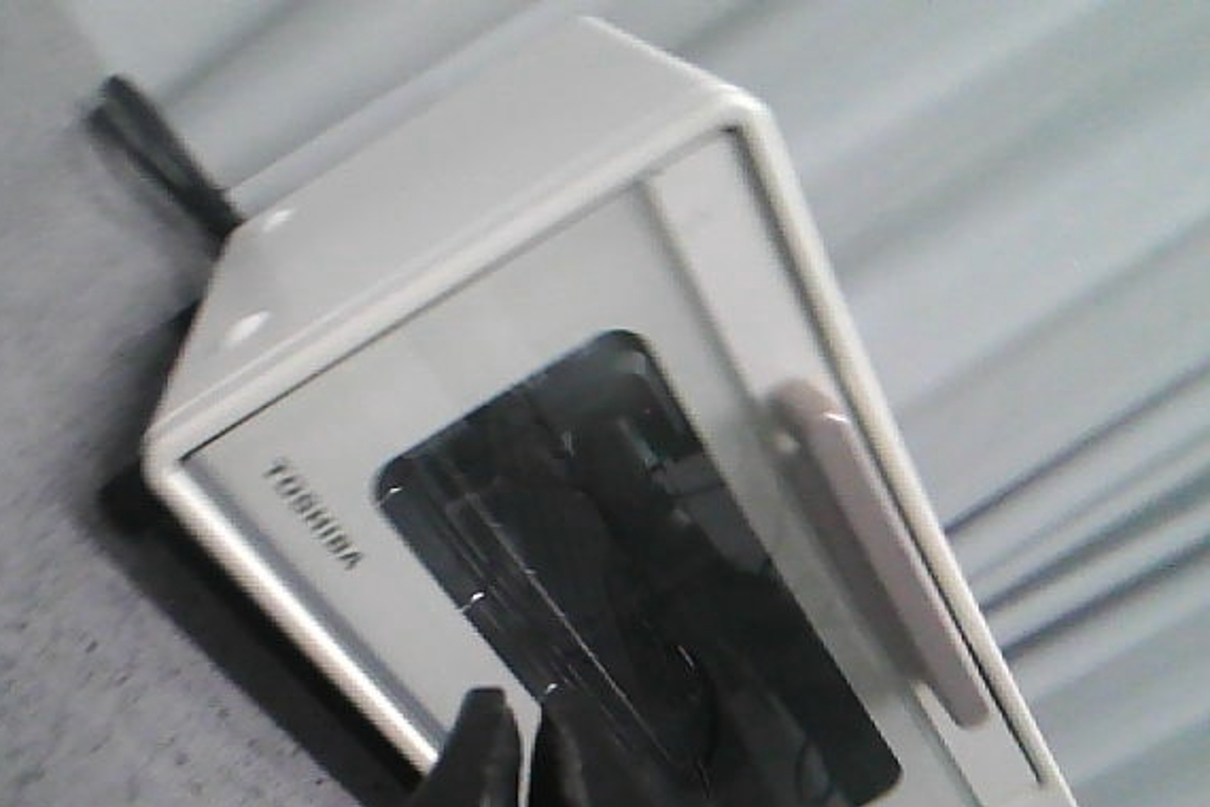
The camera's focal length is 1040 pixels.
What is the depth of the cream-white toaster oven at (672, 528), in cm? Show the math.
Real size ~ 17.7 cm
Edge pixels: (333, 680), (894, 430)
Apparent size = sqrt((894 - 333)**2 + (680 - 430)**2) = 614 px
Distance = focal length * real size / apparent size = 1040 * 17.7 / 614 = 30.0 cm
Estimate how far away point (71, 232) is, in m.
0.368
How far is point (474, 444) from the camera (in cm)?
29.7
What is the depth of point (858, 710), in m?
0.375
